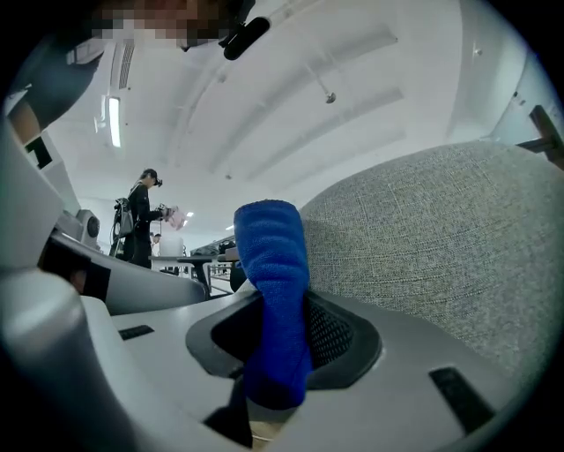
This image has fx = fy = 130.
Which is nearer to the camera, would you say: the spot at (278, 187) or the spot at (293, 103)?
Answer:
Going with the spot at (293, 103).
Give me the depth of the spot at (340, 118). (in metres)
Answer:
Looks like 2.60m.
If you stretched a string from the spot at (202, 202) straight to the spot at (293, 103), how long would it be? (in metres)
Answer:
The distance is about 4.78m.
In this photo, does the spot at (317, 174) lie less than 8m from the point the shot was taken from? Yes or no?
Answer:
yes
